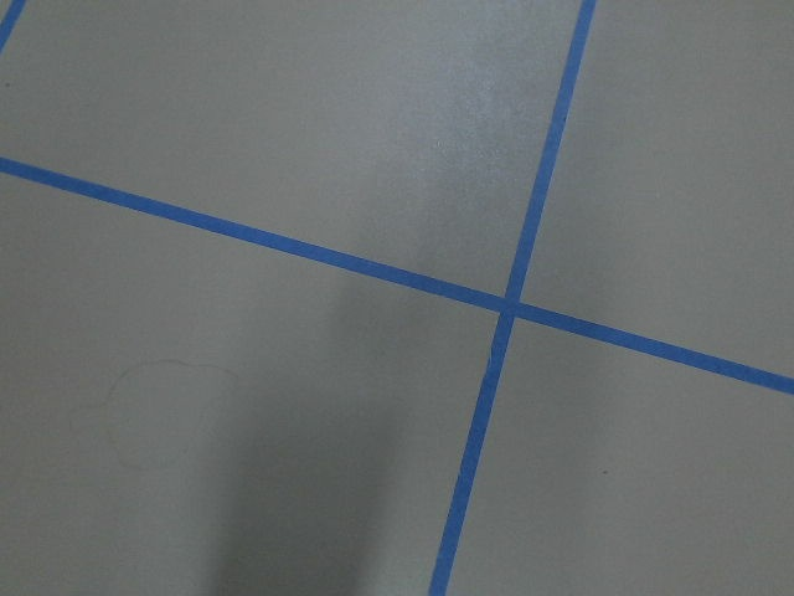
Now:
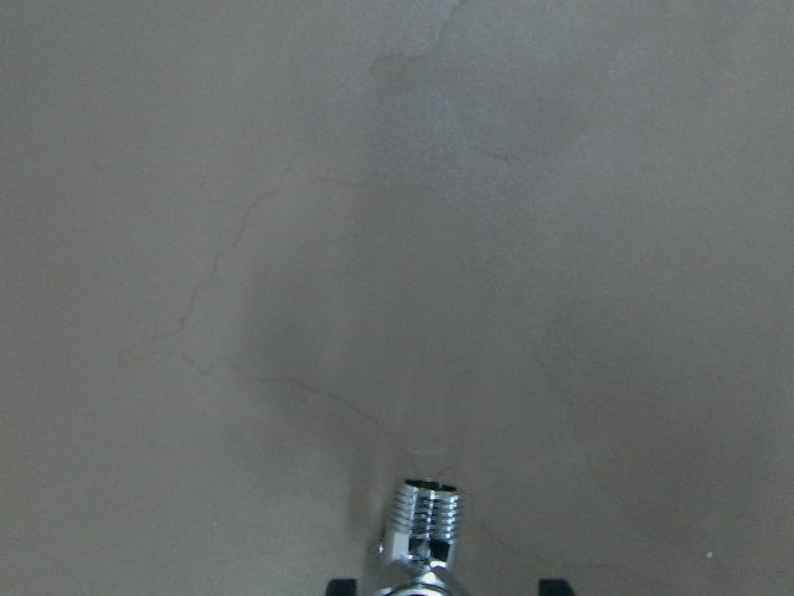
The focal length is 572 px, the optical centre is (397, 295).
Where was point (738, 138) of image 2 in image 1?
[269, 457]
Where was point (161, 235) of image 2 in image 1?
out of view
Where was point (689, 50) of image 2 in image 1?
[246, 404]
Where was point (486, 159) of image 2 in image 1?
[126, 469]
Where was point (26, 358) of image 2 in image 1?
out of view
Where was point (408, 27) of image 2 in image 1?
[90, 390]
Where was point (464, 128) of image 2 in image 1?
[115, 450]
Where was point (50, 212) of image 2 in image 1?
out of view
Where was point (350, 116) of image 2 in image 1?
[53, 442]
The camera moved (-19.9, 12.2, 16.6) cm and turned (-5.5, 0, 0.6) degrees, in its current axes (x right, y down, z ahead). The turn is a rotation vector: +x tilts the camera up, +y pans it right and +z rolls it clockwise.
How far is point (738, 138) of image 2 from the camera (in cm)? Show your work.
Same point in image 1: (269, 457)
Lens distortion: small
Without the rotation = (269, 457) rotated by (5.5, 0, -0.6) degrees = (273, 400)
Shift in x = 273 − 738 = -465 px
Pixels from centre = 273 − 397 = -124 px
Depth = (focal length × move right − pixels from centre × move ahead) / shift = (572 × (-19.9) − (-124) × 16.6) / (-465) = (-11382.8 − (-2058.4)) / (-465) = -9324.4 / (-465) = 20.1 cm
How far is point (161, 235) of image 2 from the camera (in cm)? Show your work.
Same point in image 1: out of view, so can't triangulate
Depth by eye ≈ 19.5 cm
